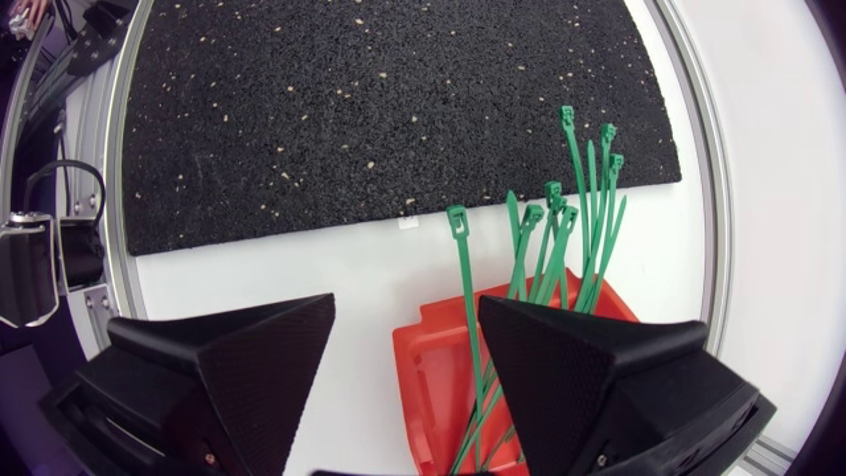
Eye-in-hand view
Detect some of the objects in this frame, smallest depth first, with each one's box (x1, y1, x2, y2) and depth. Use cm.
green cable tie: [508, 205, 543, 299]; 13.1 cm
green cable tie: [447, 205, 484, 469]; 13.3 cm
green cable tie: [506, 190, 526, 300]; 13.6 cm
green cable tie: [576, 123, 616, 305]; 14.2 cm
green cable tie: [534, 206, 578, 305]; 15.1 cm
green cable tie: [560, 106, 590, 268]; 15.2 cm
green cable tie: [576, 155, 624, 313]; 16.4 cm
black speckled rubber mat: [123, 0, 681, 255]; 20.3 cm
red plastic bin: [393, 270, 638, 476]; 22.5 cm

